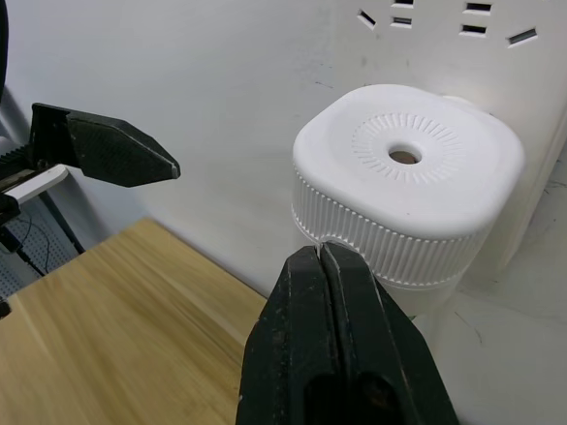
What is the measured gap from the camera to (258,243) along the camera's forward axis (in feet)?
1.285

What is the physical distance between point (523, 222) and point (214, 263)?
1.177 ft

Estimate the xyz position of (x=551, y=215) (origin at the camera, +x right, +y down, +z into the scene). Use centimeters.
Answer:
(11.4, 0.1, 15.7)

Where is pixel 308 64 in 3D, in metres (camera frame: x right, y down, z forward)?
(0.014, -0.082, 0.210)

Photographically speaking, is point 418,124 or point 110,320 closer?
point 418,124

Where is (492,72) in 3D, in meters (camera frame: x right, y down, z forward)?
(0.071, -0.048, 0.127)

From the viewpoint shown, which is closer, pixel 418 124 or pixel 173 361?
pixel 418 124

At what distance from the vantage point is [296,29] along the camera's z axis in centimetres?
20.4

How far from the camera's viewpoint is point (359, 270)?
0.077 meters

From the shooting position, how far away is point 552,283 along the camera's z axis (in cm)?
17.4

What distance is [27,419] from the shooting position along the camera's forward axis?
0.327 meters

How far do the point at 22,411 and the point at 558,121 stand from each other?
0.440 meters

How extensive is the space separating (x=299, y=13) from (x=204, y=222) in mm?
310

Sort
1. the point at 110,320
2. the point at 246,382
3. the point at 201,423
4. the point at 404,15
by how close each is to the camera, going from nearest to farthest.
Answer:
the point at 246,382 < the point at 404,15 < the point at 201,423 < the point at 110,320

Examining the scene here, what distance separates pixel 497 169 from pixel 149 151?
4.77 inches

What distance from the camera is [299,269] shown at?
0.080m

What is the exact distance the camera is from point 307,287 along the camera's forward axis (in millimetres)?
73

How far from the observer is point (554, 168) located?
144 millimetres

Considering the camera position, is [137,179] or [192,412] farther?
[192,412]

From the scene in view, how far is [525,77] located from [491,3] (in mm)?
26

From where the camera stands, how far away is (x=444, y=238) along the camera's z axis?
0.087 metres

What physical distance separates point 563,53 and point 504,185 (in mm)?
50

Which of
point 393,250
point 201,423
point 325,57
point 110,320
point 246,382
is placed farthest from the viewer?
point 110,320
